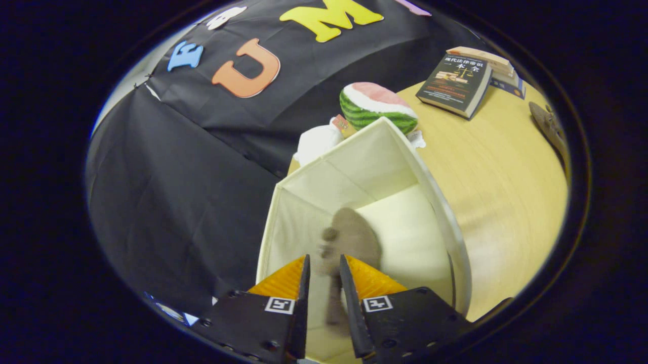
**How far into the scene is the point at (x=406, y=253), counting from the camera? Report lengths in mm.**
203

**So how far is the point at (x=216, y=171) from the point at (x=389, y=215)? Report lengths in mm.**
836

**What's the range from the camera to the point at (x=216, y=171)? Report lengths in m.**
0.707

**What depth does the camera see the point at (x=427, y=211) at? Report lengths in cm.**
21.4

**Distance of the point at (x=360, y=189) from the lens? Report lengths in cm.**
25.3

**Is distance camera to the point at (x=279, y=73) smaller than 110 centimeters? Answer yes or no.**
Yes

